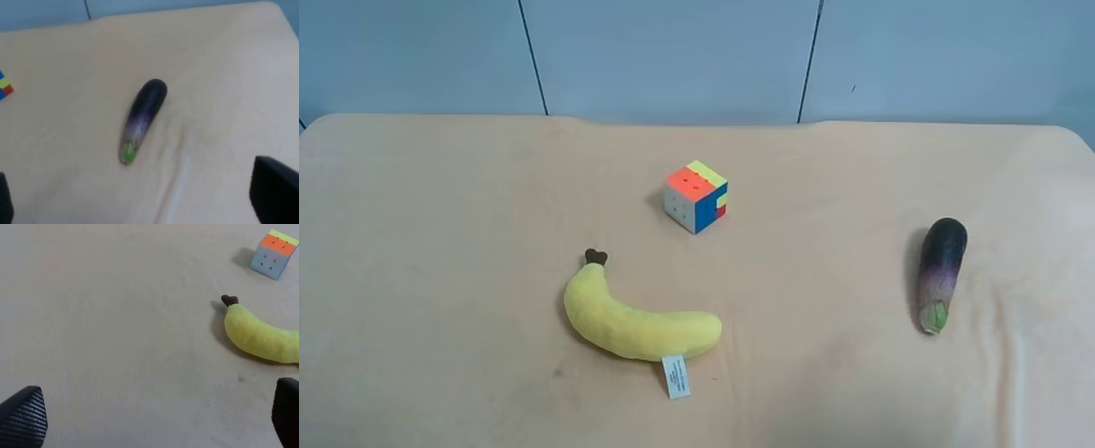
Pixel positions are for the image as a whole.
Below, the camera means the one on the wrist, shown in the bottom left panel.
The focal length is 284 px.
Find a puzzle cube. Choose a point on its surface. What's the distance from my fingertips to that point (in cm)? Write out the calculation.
Where the fingertips would meet: at (159, 402), depth ≈ 12.0 cm
Puzzle cube: at (274, 252), depth ≈ 49.1 cm
Ahead = object depth - fingertip depth = 49.1 - 12.0 = 37.1 cm
Right of the fingertips ≈ 20.7 cm
Down from the fingertips ≈ -17.0 cm
Straight-line distance = sqrt(ahead^2 + right^2 + down^2) = sqrt(37.1^2 + 20.7^2 + (-17.0)^2) = 45.8 cm
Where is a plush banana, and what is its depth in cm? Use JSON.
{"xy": [259, 336], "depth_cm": 39.0}
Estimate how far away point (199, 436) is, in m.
0.362
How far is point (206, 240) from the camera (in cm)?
58.1
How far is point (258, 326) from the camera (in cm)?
39.6
